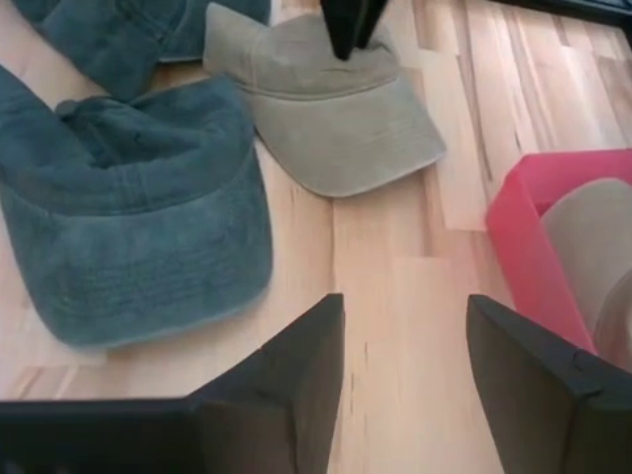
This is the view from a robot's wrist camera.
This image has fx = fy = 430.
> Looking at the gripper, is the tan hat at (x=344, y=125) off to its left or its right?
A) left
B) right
A
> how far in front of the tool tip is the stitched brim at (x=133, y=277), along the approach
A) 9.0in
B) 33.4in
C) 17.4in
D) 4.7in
D
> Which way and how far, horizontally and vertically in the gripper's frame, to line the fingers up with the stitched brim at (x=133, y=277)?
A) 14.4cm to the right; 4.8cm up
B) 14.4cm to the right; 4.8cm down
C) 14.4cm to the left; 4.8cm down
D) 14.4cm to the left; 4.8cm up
C
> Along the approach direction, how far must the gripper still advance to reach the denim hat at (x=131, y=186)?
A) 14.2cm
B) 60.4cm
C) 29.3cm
A
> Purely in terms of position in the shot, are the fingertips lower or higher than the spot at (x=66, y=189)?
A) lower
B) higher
A
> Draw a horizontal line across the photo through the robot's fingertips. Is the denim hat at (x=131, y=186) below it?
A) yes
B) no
B
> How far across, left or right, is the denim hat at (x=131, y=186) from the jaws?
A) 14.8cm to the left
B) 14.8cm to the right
A
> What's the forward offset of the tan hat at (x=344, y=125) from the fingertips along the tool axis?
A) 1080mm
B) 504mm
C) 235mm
C
